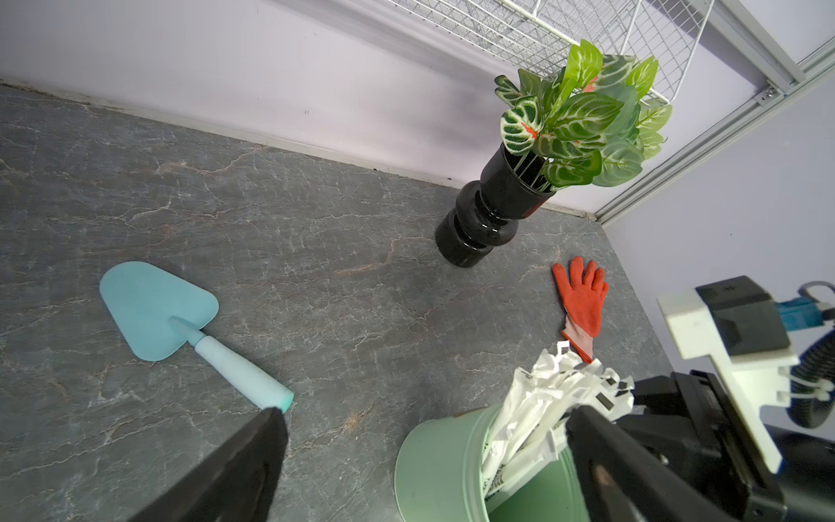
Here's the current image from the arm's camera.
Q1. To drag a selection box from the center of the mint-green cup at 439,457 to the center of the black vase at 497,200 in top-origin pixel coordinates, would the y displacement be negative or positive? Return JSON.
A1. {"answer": "negative"}

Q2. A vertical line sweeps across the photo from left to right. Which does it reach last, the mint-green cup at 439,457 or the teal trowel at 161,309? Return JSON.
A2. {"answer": "the mint-green cup"}

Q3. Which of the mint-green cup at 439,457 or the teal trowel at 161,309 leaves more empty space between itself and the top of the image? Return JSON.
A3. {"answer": "the mint-green cup"}

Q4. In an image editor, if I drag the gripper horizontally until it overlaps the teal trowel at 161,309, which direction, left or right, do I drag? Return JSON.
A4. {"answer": "left"}

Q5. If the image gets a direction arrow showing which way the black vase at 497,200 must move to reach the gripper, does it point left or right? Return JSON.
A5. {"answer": "left"}

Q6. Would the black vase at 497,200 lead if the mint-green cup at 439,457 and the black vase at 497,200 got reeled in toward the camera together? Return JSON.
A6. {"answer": "no"}

